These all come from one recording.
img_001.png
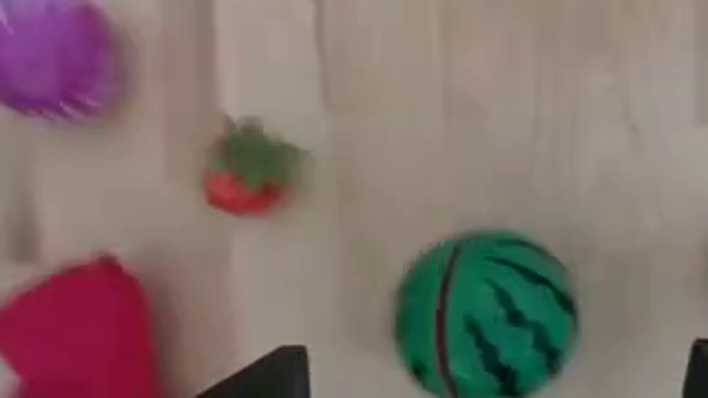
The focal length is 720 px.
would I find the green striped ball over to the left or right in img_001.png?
Right

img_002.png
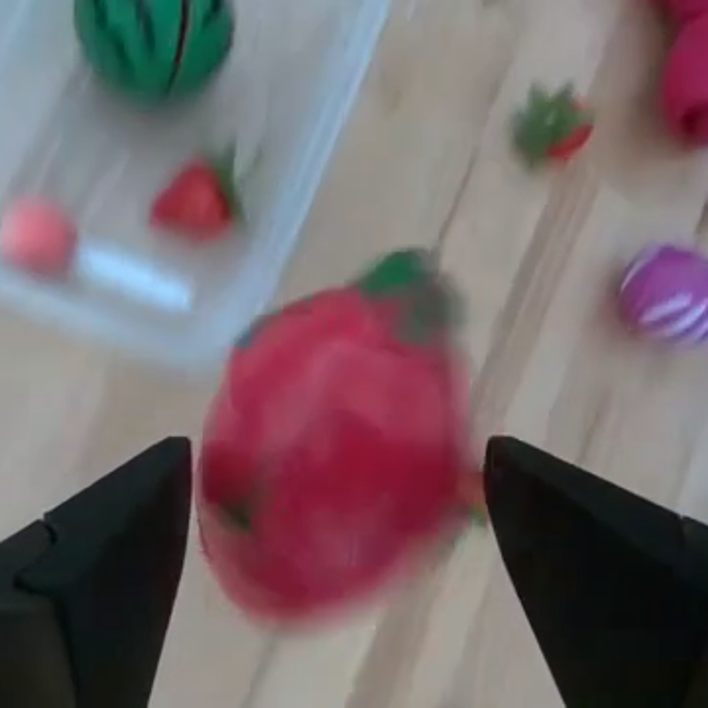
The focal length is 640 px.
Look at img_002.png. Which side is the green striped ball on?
Left

